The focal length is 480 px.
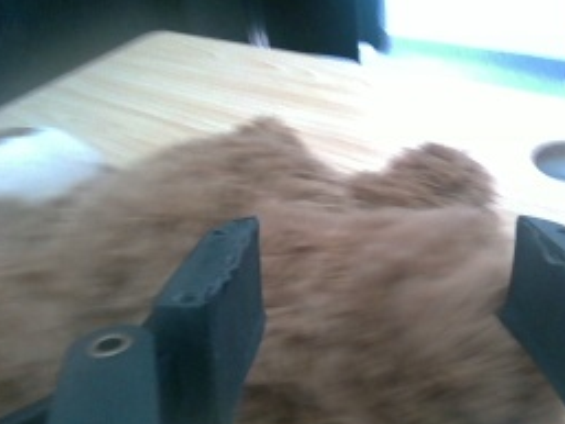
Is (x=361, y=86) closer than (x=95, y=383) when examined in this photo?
No

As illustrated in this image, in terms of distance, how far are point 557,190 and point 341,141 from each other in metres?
0.17

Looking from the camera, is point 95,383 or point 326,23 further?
point 326,23

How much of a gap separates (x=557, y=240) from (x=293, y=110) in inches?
14.72

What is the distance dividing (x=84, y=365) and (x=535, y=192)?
0.30 meters

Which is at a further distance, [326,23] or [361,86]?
[326,23]

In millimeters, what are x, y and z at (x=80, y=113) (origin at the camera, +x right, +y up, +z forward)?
(-202, 100, 518)

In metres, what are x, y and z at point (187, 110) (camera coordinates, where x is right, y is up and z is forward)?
(-0.089, 0.097, 0.477)

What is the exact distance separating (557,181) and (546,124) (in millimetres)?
72

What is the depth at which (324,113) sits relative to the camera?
42.6 cm

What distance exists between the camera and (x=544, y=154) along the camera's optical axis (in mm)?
327

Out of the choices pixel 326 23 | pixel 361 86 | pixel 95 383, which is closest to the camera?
pixel 95 383

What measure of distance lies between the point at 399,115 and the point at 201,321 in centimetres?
36.2

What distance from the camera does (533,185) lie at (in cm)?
30.3

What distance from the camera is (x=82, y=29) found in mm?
1069

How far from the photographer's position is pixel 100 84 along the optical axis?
1.860 ft

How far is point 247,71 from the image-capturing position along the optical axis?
525 millimetres

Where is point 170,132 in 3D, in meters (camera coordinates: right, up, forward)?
(-0.099, 0.071, 0.451)

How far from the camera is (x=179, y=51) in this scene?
0.60m

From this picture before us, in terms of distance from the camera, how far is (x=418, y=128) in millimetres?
380

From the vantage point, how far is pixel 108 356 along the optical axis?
0.212ft

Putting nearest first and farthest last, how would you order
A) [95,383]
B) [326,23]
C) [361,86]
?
[95,383]
[361,86]
[326,23]
